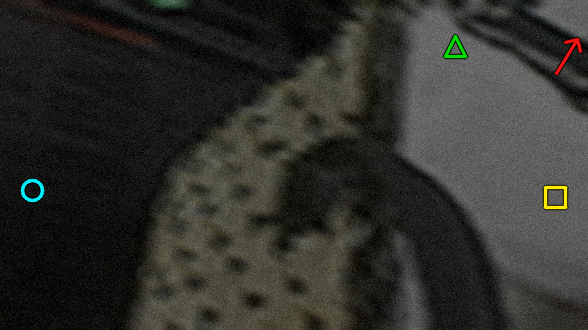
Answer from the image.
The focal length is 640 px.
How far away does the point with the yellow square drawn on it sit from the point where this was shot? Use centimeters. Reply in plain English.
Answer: The point with the yellow square drawn on it has a depth from the camera of 34.1 centimeters.
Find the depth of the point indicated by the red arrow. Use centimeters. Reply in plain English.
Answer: In this image, the depth of the point indicated by the red arrow is roughly 147.0 centimeters.
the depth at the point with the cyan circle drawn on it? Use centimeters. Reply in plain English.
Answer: The z-distance from the camera to the point with the cyan circle drawn on it is 73.0 centimeters.
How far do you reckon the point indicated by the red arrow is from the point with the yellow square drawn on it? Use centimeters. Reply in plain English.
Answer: In the real scene, the point indicated by the red arrow and the point with the yellow square drawn on it are separated by 128.1 centimeters, point to point.
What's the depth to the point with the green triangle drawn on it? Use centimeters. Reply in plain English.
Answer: The camera is separated from the point with the green triangle drawn on it by 25.2 centimeters.
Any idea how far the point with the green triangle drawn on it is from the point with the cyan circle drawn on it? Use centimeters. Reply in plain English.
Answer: The distance from the point with the green triangle drawn on it to the point with the cyan circle drawn on it is 60.1 centimeters.
